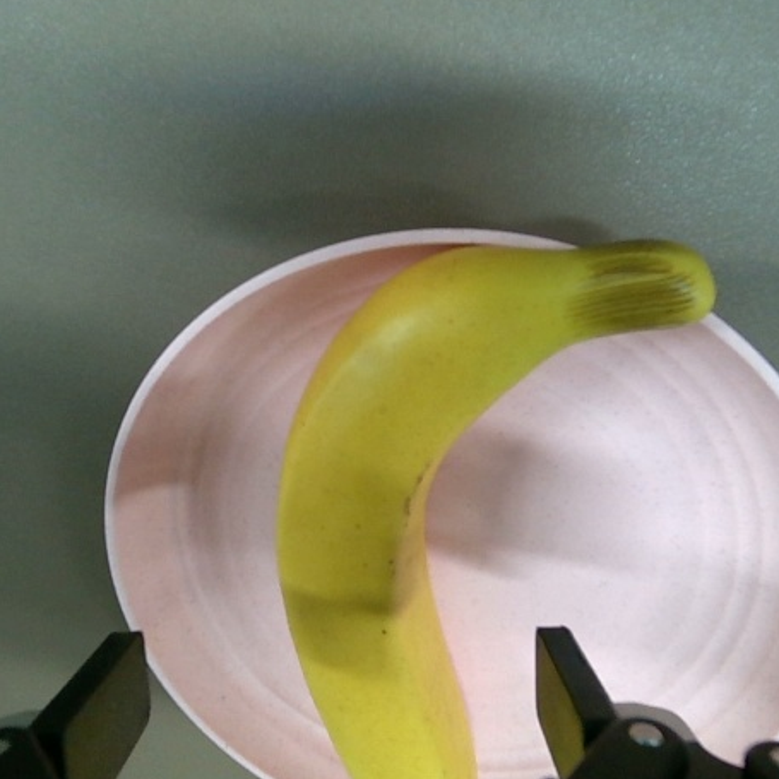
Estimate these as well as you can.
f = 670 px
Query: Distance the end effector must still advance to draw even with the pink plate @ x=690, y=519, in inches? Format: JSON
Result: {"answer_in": 0.6}
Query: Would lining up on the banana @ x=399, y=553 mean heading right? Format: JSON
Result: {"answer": true}
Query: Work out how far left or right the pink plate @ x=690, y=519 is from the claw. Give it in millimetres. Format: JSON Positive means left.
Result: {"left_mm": -92}
